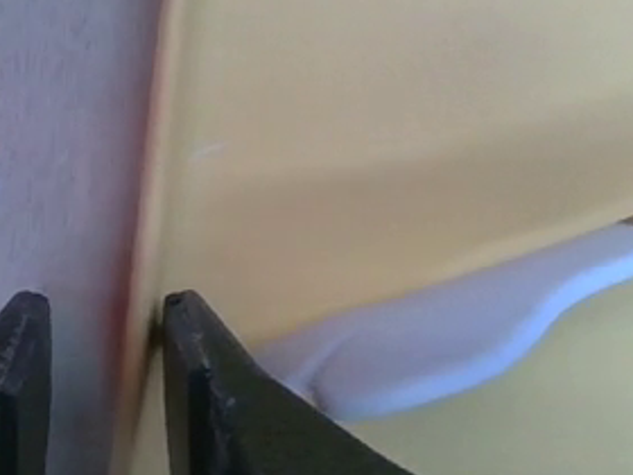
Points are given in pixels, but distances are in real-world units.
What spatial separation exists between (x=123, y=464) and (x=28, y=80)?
6.3 cm

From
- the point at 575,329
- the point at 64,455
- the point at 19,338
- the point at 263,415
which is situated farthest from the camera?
the point at 575,329

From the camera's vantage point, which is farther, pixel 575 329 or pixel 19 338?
pixel 575 329

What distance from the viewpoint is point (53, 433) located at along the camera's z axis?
0.152m

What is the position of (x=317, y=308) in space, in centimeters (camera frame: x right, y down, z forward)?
(-0.1, 1.1, 16.3)

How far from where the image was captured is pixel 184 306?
13.9 centimetres

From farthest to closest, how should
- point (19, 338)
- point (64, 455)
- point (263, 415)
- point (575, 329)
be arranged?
point (575, 329), point (64, 455), point (19, 338), point (263, 415)

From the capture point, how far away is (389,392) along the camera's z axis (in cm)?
16.3

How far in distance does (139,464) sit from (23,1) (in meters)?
0.076

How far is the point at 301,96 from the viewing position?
159 mm

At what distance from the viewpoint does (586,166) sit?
0.568 feet

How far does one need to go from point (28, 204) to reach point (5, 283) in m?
0.013

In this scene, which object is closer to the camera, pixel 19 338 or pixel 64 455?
pixel 19 338

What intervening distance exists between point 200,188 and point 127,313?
2.3 cm

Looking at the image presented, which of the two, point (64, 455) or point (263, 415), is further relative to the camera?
point (64, 455)

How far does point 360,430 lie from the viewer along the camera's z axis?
0.540 feet

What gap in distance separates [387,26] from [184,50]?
0.033 metres

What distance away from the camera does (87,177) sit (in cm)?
15.0

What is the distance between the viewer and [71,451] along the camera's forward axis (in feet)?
0.502

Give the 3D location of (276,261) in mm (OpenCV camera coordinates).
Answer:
(-7, 4, 160)

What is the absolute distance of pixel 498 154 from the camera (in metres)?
0.169

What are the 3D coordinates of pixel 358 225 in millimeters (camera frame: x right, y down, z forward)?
(6, -2, 163)

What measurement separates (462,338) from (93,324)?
0.059m
